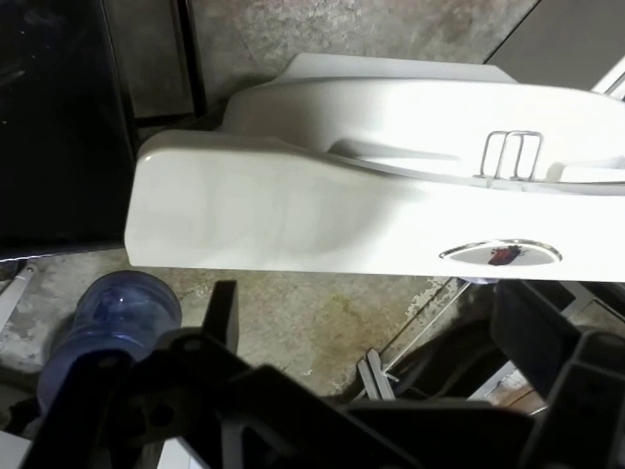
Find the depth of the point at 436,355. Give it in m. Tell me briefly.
Approximately 1.40 m.

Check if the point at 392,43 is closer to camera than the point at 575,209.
No

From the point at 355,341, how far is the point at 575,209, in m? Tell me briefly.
Straight line: 1.05 m.

